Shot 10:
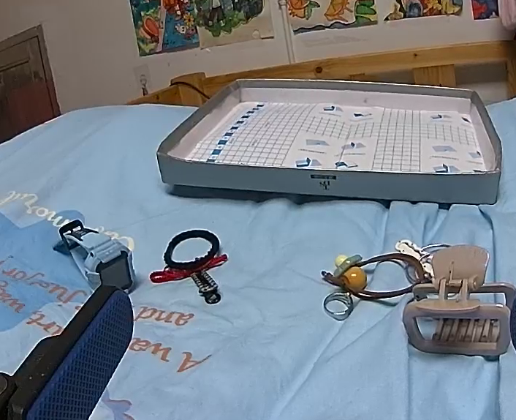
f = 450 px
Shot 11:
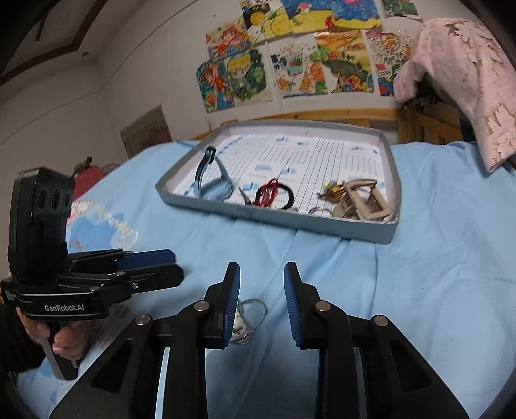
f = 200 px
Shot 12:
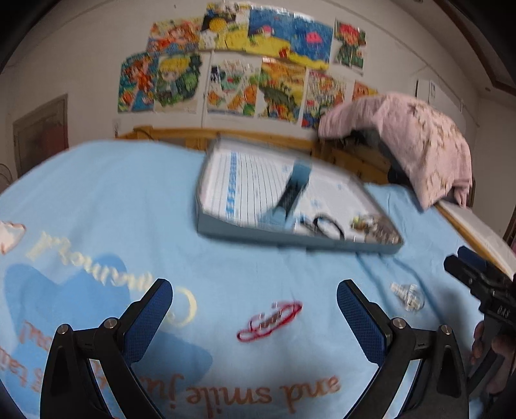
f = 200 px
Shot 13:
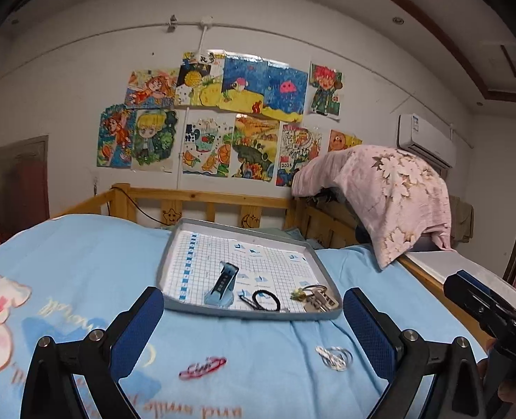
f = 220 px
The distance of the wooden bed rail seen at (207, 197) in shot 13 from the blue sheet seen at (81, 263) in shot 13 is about 89.4 centimetres.
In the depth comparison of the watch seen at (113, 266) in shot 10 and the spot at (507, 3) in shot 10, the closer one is the watch seen at (113, 266) in shot 10.
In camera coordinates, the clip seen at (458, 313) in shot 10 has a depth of 20.1 centimetres.
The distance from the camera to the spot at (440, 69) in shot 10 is 111.4 centimetres.
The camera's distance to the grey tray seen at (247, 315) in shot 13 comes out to 31.8 centimetres.
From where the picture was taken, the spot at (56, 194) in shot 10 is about 47.5 centimetres away.
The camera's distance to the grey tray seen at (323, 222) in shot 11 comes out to 18.7 centimetres.
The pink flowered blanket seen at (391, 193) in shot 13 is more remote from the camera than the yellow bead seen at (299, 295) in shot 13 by 15.9 centimetres.
